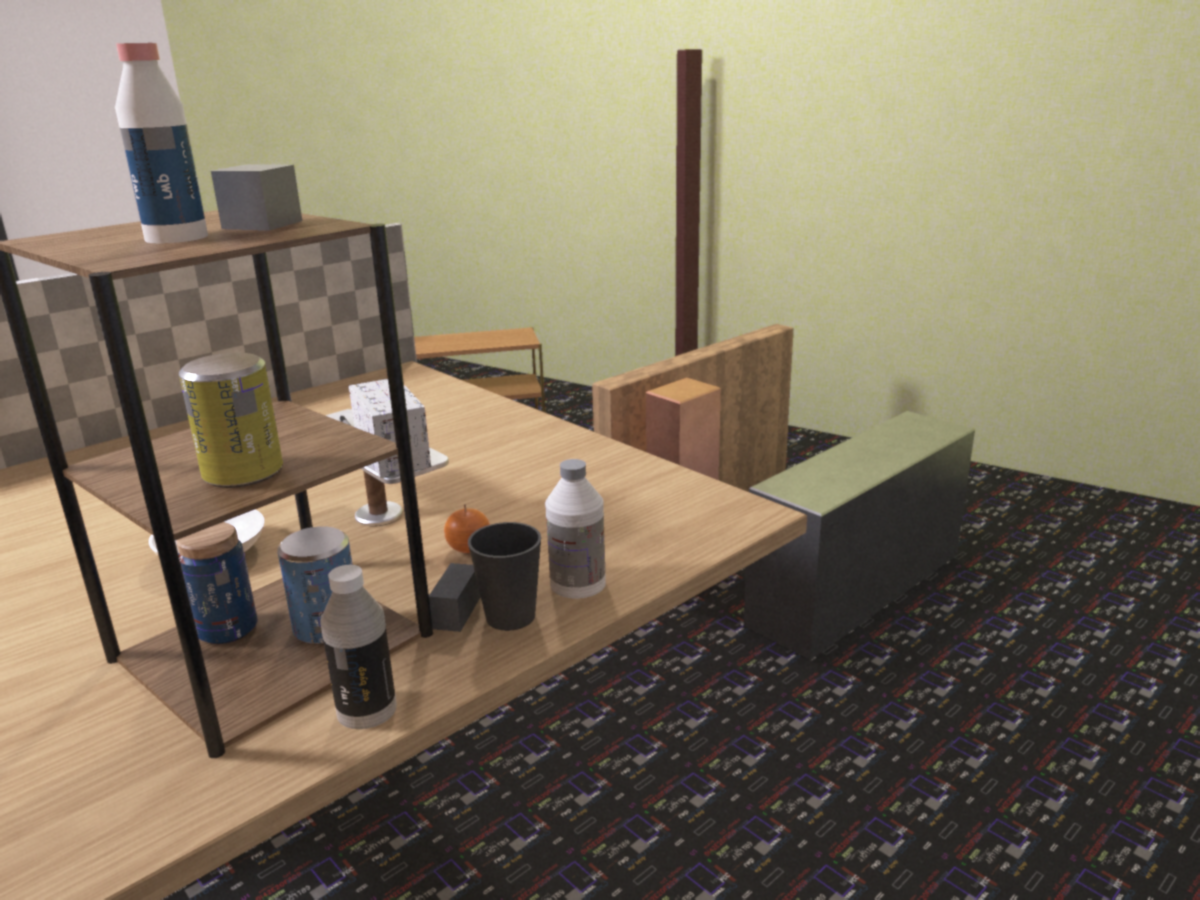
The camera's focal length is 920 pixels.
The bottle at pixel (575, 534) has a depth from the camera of 105 cm.
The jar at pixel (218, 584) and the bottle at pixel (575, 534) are 39 cm apart.
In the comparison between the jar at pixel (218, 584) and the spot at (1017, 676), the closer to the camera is the jar at pixel (218, 584).
